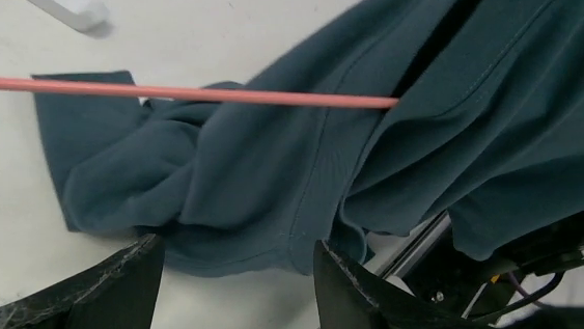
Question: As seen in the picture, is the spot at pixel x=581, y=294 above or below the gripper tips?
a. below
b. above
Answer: a. below

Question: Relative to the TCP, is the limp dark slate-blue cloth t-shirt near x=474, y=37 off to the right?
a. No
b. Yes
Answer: b. Yes

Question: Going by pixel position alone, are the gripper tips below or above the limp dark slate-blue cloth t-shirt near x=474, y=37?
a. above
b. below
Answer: b. below

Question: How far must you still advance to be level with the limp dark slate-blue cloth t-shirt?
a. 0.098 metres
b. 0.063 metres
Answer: b. 0.063 metres

